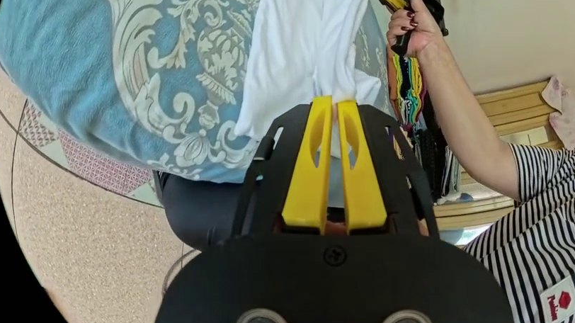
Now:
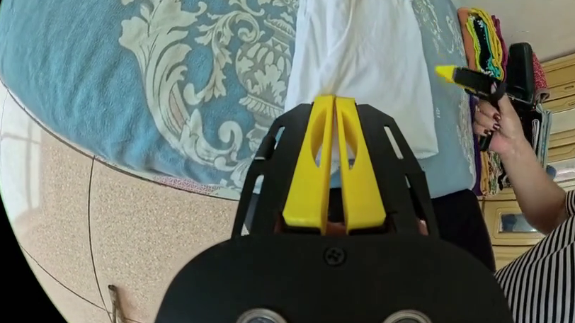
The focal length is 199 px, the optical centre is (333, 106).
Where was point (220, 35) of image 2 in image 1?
[189, 13]
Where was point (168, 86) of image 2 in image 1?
[134, 45]
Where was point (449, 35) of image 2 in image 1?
[376, 64]
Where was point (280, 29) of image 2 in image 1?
[239, 23]
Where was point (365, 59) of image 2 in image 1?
[304, 66]
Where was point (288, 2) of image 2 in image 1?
[249, 2]
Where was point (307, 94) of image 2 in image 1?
[255, 84]
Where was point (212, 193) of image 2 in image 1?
[128, 195]
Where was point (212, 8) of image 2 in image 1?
out of view
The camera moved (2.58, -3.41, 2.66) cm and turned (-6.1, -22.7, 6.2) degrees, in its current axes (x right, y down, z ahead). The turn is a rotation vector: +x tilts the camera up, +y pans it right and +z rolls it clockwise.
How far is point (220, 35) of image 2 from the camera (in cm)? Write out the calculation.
In image 1: (189, 13)
Lens distortion: too large to triangulate
Estimated depth ≈ 18.0 cm
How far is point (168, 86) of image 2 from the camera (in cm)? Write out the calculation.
In image 1: (134, 45)
Lens distortion: too large to triangulate
Estimated depth ≈ 13.7 cm
